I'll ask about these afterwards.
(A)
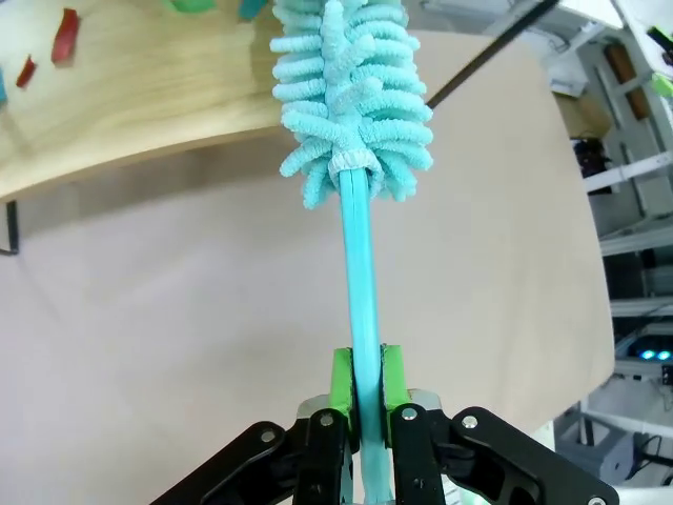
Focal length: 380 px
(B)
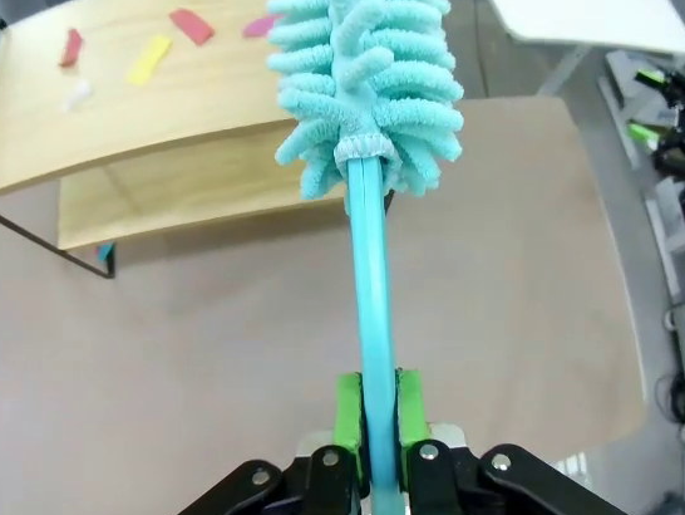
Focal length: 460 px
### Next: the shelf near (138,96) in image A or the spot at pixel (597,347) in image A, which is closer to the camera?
shelf near (138,96) in image A

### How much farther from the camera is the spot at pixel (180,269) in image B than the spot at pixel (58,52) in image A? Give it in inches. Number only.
17.3

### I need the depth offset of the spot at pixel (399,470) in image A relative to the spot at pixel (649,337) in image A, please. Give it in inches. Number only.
-62.1

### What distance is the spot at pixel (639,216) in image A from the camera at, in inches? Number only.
81.8

